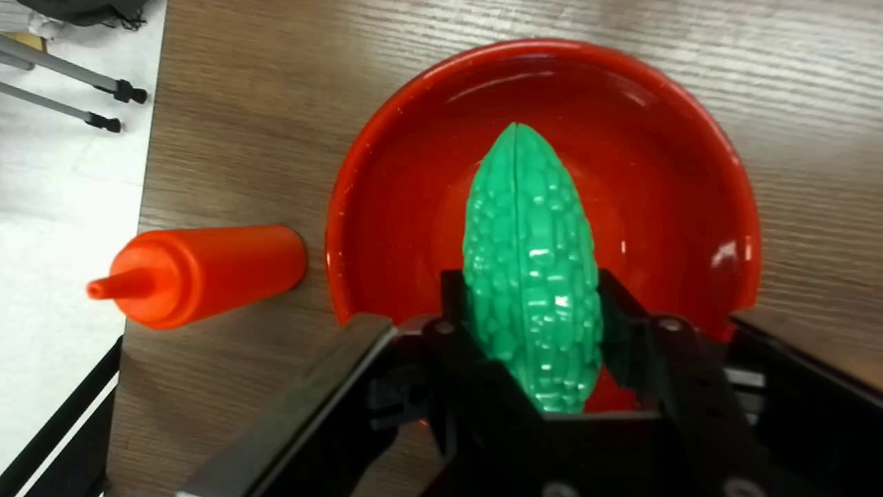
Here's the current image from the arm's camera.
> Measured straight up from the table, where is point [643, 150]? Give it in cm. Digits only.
2.5
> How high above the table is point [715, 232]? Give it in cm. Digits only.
5.0
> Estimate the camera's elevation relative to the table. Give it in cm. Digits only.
25.4
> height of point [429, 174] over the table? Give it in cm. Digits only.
1.8
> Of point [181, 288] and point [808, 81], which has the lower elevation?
point [808, 81]
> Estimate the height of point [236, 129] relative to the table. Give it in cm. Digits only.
0.0
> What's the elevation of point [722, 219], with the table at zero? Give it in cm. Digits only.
5.5
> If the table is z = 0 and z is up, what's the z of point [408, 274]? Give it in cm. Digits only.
1.7
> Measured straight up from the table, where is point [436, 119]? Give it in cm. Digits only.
3.5
